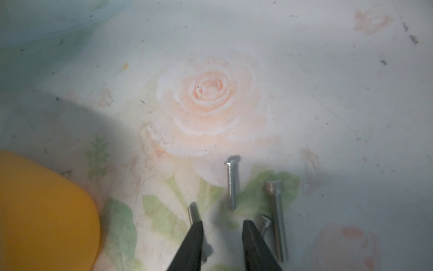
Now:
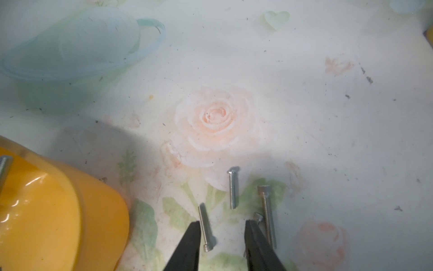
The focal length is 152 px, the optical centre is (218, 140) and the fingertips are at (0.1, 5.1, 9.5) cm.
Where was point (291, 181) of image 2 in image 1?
[307, 174]
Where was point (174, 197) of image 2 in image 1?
[157, 195]
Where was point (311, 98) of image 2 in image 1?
[335, 65]
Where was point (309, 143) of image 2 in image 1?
[332, 124]
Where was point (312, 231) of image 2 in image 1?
[333, 238]
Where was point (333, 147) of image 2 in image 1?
[363, 129]
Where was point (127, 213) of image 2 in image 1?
[97, 216]
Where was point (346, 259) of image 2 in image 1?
out of view
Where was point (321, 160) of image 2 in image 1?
[347, 147]
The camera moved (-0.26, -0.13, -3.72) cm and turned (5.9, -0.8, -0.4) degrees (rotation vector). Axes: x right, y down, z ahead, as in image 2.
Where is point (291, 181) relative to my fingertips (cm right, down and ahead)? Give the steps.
Same point in image 1: (307, 174)
Lens distortion: small
Corrected for the turn = (307, 174) rotated by (-5.9, 0.8, 0.4) degrees = (312, 192)
Disparity in x = 312 − 291 = 21 px
Pixels from centre = 312 − 218 = 94 px
Depth = (focal length × move right − pixels from centre × move ahead) ÷ disparity = (152 × (-0.26) − 94 × (-3.72)) ÷ 21 = (-39.52 − (-349.68)) ÷ 21 = 310.16 ÷ 21 = 14.8 cm
Right of the camera ≈ 7.0 cm
Down from the camera ≈ 3.7 cm
From the fingertips = (right, down, depth) − fingertips = (7.0, 3.7, 14.8) − (0.1, 5.1, 9.5) = (6.9, -1.4, 5.3) cm
Between the fingers? no
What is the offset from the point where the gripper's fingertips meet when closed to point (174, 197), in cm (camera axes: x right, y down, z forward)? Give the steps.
Same point in image 1: (157, 195)
Lens distortion: small
Corrected for the turn = (157, 195) rotated by (-5.9, 0.8, 0.4) degrees = (156, 213)
Disparity in x = 156 − 174 = -18 px
Pixels from centre = 156 − 218 = -62 px
Depth = (focal length × move right − pixels from centre × move ahead) ÷ disparity = (152 × (-0.26) − (-62) × (-3.72)) ÷ (-18) = (-39.52 − 230.64) ÷ (-18) = -270.16 ÷ (-18) = 15.0 cm
Right of the camera ≈ -4.4 cm
Down from the camera ≈ 5.3 cm
From the fingertips = (right, down, depth) − fingertips = (-4.4, 5.3, 15.0) − (0.1, 5.1, 9.5) = (-4.5, 0.2, 5.5) cm
Between the fingers? no
